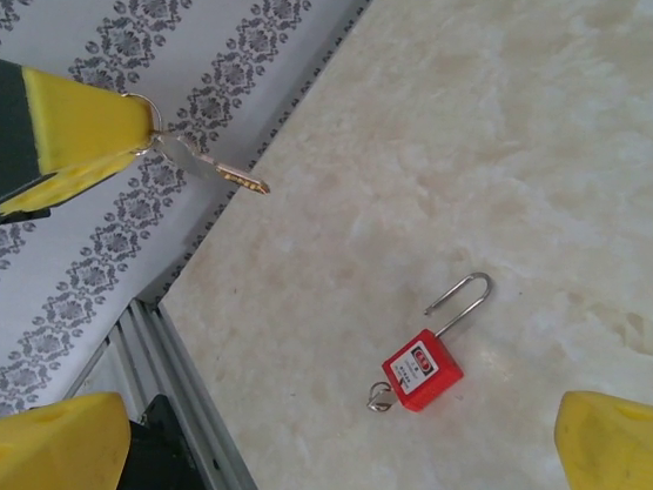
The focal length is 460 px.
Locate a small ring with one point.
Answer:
(377, 398)

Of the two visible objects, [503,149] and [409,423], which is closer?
[409,423]

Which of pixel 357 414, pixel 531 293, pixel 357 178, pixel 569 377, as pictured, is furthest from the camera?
pixel 357 178

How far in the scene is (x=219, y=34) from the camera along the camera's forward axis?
25.05 inches

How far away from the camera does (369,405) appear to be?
363mm

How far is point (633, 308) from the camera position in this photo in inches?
10.68

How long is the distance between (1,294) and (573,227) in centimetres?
68.1

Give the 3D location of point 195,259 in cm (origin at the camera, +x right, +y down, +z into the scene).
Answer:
(-18.1, 1.9, 64.6)

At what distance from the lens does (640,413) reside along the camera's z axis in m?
0.079

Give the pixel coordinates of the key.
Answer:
(216,170)

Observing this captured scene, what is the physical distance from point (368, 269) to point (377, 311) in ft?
0.150

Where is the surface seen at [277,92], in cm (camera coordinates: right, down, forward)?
(-7.5, -23.6, 71.2)

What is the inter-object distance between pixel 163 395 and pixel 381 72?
1.512ft

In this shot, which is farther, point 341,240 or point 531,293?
point 341,240

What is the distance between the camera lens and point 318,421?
0.388 meters

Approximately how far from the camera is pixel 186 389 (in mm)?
553

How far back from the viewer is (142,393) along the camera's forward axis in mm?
586

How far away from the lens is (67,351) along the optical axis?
698mm

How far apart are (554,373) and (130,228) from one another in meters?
0.589
